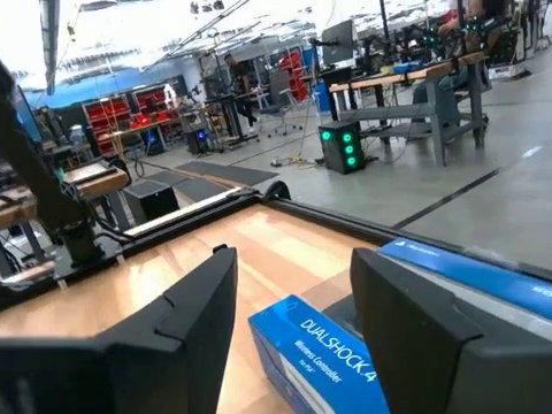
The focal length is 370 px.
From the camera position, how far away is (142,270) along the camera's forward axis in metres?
0.688

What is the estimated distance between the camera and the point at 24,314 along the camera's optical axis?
649 millimetres

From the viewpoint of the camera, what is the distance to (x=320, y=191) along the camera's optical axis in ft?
11.543

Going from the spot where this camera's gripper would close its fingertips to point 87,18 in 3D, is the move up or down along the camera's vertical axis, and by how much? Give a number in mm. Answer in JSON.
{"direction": "up", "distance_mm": 2456}

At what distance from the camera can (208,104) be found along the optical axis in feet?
18.346

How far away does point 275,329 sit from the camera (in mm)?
304

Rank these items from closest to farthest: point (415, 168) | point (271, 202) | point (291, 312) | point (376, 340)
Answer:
1. point (376, 340)
2. point (291, 312)
3. point (271, 202)
4. point (415, 168)

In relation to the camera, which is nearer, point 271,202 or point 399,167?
point 271,202

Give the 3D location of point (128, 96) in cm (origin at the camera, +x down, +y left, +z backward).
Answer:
(-164.2, 218.9, -531.8)

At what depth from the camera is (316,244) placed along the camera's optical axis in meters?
0.603

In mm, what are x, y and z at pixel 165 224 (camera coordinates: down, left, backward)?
(41, 254, -828)

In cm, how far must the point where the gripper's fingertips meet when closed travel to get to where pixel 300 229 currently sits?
57.6

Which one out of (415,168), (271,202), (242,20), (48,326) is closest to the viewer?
(48,326)

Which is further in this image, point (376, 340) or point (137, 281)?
point (137, 281)

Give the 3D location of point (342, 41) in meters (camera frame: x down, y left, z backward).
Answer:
(-1.713, -0.682, -3.824)

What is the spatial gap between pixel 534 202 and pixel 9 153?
8.700ft

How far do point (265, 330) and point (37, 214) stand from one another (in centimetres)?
51.4

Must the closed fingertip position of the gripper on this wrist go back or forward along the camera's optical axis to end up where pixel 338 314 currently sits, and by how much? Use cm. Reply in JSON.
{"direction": "forward", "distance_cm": 21.7}

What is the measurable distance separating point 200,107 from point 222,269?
19.179ft

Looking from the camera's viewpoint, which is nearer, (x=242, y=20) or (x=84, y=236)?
(x=84, y=236)

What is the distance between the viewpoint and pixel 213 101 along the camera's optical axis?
5.588m

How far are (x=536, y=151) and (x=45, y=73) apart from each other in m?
5.633

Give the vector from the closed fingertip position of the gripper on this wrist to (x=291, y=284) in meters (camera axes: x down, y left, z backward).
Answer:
(0.088, -0.015, -0.394)

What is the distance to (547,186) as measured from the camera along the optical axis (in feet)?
7.980

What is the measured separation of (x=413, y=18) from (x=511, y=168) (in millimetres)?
2582

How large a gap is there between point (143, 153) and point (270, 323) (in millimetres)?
5943

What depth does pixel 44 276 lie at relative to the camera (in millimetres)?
745
